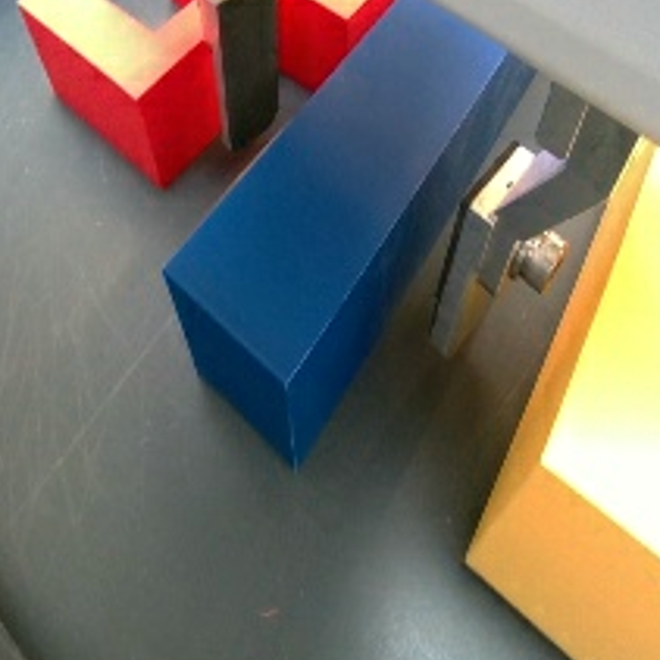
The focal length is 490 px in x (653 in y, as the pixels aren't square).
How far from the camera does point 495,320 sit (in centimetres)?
14.8

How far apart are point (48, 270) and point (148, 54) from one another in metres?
0.061

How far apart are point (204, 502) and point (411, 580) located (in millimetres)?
53

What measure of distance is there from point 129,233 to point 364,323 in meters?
0.086

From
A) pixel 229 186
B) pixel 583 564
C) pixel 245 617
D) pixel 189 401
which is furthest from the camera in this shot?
pixel 229 186

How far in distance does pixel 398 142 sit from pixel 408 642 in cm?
9.0

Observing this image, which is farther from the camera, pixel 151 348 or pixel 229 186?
pixel 229 186

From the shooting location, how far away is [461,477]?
0.422ft

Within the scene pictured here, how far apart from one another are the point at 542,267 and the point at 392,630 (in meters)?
0.076

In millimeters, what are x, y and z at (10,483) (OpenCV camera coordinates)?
(-84, 30, 126)

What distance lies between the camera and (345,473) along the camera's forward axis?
0.128 m

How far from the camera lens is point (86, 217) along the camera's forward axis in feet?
0.534

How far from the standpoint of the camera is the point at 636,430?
7.6 centimetres

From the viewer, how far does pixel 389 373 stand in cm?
14.0

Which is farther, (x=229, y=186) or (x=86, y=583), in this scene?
(x=229, y=186)

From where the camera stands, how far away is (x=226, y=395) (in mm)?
133

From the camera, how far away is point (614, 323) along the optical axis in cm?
8.4

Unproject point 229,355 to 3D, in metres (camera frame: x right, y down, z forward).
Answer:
(-0.023, 0.004, 0.110)

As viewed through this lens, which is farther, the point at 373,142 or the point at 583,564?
the point at 373,142

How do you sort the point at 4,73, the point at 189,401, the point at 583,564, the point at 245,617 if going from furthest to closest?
the point at 4,73, the point at 189,401, the point at 245,617, the point at 583,564

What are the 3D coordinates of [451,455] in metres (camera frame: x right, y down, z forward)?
(0.032, 0.025, 0.131)

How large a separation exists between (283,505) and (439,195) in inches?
3.01

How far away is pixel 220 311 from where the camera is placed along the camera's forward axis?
0.343ft
